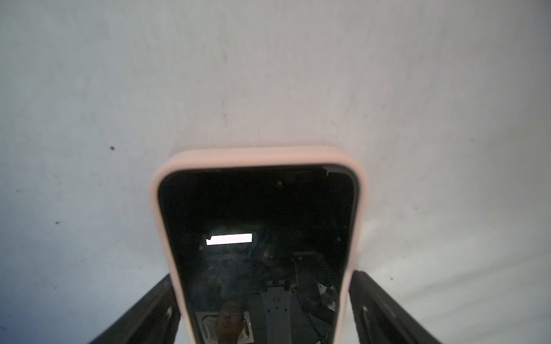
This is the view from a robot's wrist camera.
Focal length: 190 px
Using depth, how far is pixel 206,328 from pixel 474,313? 5.9 inches
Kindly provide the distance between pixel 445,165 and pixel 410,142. That's roughly 0.8 inches.
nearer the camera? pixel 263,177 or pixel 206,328 pixel 263,177
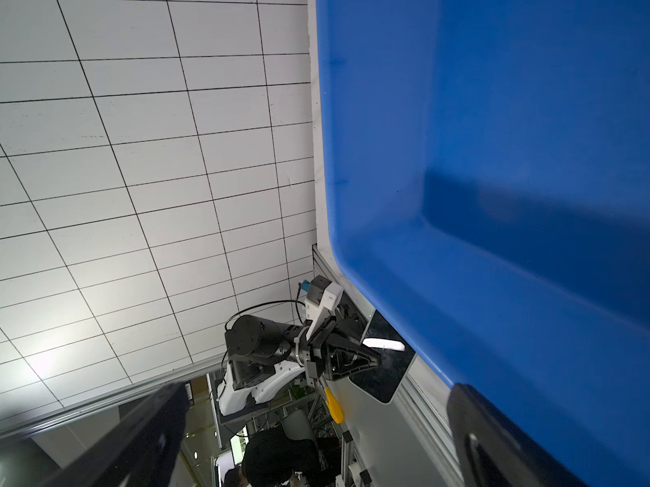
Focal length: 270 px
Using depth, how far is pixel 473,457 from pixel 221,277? 30.2 inches
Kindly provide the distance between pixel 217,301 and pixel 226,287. That's roughly 1.8 inches.
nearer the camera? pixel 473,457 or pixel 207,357 pixel 473,457
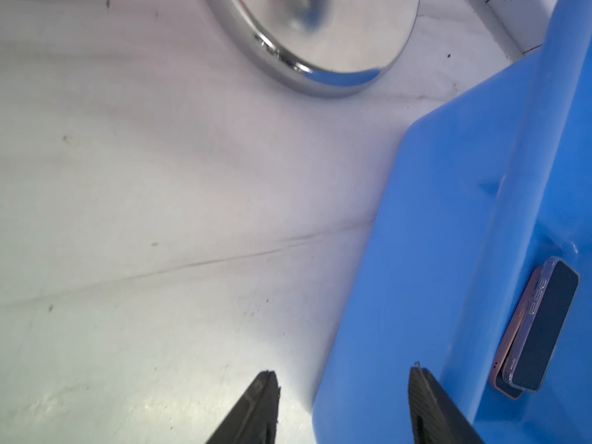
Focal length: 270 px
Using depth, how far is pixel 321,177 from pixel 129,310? 5.4 inches
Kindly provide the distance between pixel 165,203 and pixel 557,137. That's roughly 7.3 inches.
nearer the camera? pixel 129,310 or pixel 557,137 pixel 557,137
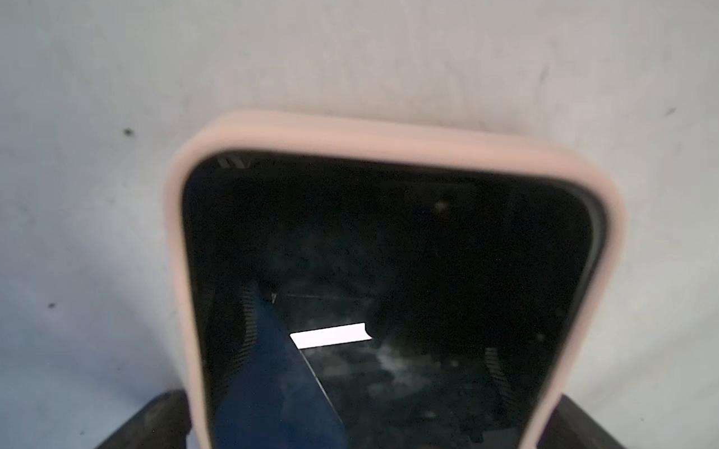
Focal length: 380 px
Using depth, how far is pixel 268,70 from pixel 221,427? 3.1 inches
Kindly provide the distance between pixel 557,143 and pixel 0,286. That's roughly 4.4 inches.
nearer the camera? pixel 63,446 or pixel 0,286 pixel 0,286
